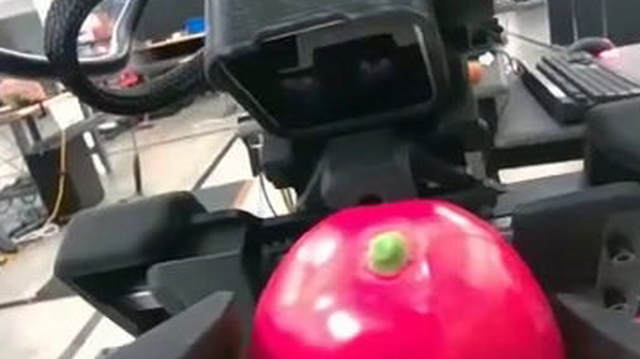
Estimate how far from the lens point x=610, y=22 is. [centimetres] 396.0 centimetres, roughly.
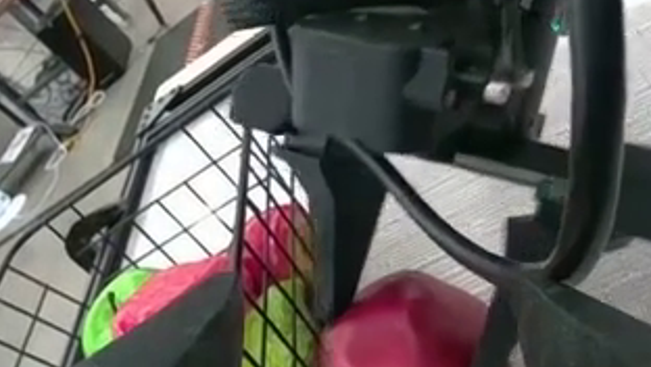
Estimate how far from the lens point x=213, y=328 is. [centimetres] 8.4 centimetres, roughly.
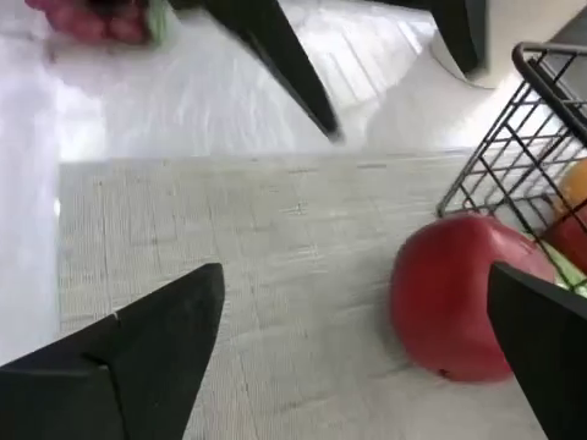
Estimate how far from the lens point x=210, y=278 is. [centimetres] 9.8 centimetres, roughly.
